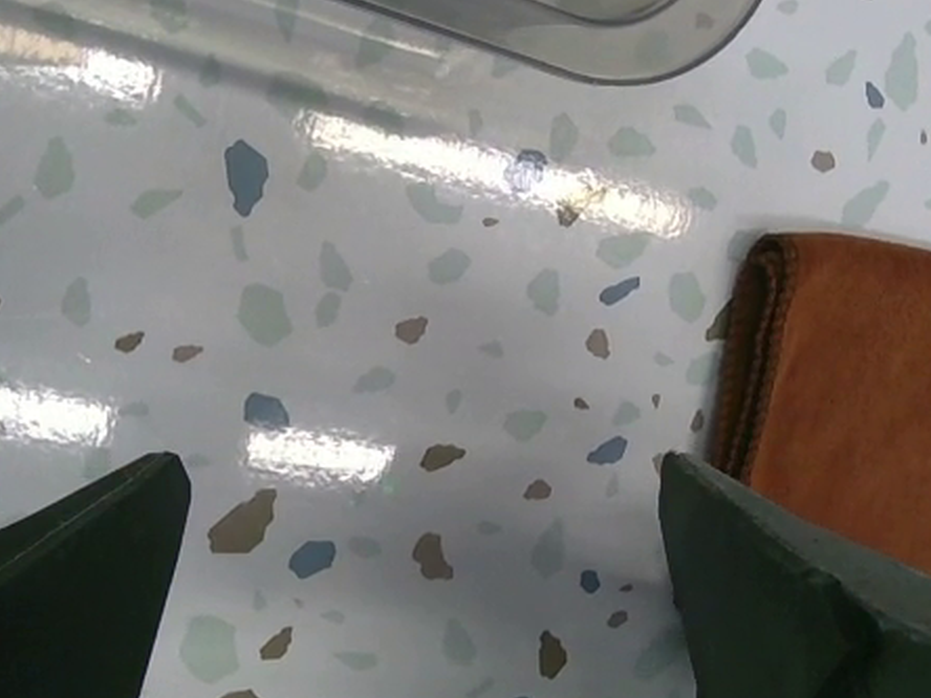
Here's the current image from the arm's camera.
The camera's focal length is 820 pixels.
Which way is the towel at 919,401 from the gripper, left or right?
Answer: right
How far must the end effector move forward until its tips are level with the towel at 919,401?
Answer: ~4.3 in
